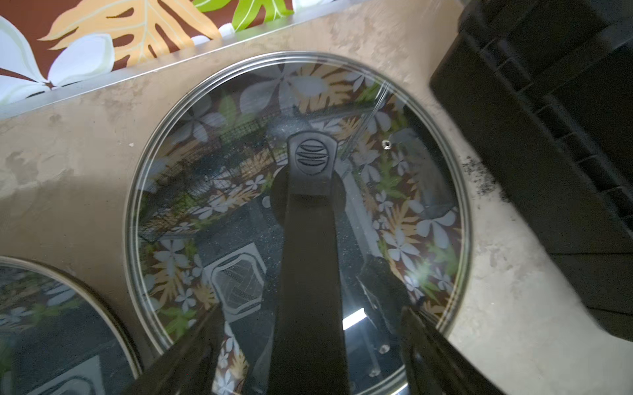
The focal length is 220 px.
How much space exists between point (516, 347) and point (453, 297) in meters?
0.17

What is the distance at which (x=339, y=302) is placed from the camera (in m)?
0.11

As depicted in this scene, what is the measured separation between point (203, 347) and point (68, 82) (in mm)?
469

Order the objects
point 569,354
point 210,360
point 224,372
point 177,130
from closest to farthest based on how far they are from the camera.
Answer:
point 210,360, point 224,372, point 177,130, point 569,354

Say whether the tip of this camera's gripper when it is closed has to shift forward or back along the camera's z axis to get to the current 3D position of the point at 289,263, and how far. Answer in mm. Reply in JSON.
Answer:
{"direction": "forward", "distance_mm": 22}

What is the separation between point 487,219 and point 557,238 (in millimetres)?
74

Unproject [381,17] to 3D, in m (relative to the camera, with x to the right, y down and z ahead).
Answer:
(0.118, -0.288, 0.385)

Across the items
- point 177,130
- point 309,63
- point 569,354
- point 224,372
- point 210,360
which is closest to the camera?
point 210,360

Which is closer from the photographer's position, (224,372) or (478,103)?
(224,372)

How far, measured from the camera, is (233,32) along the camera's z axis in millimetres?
381

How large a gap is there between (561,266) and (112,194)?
0.58 metres

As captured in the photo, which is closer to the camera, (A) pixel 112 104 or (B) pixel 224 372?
(B) pixel 224 372

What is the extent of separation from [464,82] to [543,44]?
8.3cm

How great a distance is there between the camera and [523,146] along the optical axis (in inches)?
10.15

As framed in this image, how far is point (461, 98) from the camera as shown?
304 millimetres

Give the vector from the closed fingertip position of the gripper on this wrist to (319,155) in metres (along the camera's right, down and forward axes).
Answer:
(0.004, -0.076, 0.059)

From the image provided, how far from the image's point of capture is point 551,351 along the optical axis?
0.887ft

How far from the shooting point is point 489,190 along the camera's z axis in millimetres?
314

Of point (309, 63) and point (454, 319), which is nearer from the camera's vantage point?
point (454, 319)

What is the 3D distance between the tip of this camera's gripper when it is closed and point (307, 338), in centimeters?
1.1

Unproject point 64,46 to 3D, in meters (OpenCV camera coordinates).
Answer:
(-0.333, -0.185, 0.295)

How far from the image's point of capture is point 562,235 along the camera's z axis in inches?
10.57

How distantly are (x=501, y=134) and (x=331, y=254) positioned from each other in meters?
0.29

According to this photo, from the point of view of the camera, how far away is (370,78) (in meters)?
0.24

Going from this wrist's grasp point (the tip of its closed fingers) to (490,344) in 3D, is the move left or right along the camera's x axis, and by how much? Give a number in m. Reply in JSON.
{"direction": "right", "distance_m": 0.211}

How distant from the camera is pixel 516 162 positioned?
276mm

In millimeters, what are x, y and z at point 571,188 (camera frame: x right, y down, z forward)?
(271, -6, 234)
